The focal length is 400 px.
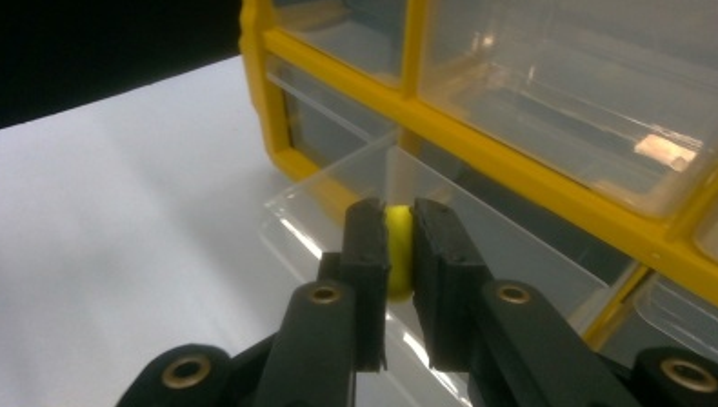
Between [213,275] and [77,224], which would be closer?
[213,275]

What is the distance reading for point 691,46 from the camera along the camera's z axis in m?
0.109

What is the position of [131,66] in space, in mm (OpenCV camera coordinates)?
(-250, -151, 432)

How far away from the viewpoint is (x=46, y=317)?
9.54 inches

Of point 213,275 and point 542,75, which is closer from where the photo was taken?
point 542,75

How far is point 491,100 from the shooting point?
0.163 metres

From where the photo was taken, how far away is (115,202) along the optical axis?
1.024 ft

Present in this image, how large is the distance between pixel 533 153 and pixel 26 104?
46.8cm

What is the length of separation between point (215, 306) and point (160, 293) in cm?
3.9

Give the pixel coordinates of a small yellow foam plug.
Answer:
(397,249)

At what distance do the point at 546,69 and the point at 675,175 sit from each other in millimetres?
54

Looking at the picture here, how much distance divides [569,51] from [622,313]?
10.4cm

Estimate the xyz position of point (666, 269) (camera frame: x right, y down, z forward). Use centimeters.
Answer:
(10.3, 2.2, 13.1)

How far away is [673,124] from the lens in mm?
119

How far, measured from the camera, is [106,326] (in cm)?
23.8

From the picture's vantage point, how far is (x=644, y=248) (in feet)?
0.437

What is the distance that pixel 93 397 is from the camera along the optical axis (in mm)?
209
